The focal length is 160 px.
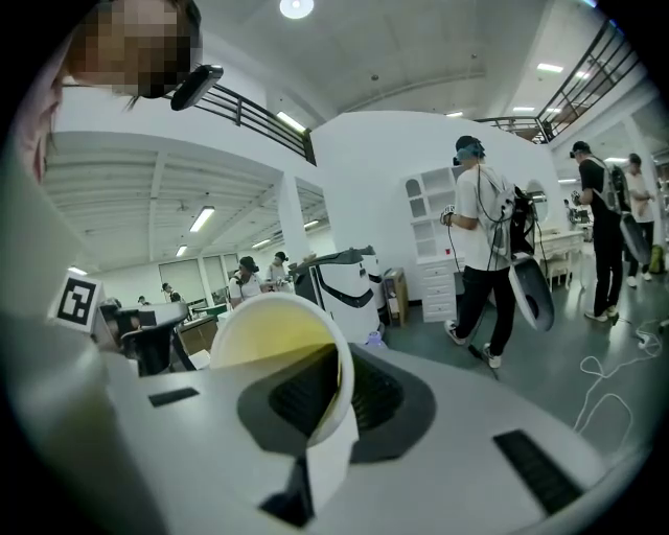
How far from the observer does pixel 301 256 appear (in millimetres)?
1924

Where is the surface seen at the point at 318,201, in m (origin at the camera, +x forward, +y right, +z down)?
(3.898, -0.589, -1.685)

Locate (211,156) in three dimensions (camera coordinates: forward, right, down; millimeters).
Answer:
(1136, -1312, -1116)

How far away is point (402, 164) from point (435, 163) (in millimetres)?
454

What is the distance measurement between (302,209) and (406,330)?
3846 millimetres

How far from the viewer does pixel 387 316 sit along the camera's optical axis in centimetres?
185.1

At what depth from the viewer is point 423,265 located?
1617 millimetres

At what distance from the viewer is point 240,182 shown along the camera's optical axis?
2.106 meters

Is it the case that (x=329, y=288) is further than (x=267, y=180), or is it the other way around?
(x=267, y=180)

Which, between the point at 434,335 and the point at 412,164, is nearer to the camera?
the point at 434,335

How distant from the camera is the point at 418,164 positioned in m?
1.845

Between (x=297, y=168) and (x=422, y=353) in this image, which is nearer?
(x=422, y=353)

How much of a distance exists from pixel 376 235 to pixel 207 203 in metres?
3.034

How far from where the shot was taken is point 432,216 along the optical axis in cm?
177.8

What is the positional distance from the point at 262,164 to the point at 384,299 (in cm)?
226.7

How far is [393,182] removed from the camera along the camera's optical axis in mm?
2057

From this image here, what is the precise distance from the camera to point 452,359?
102.0 cm

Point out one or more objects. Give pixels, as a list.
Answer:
- cup (274, 350)
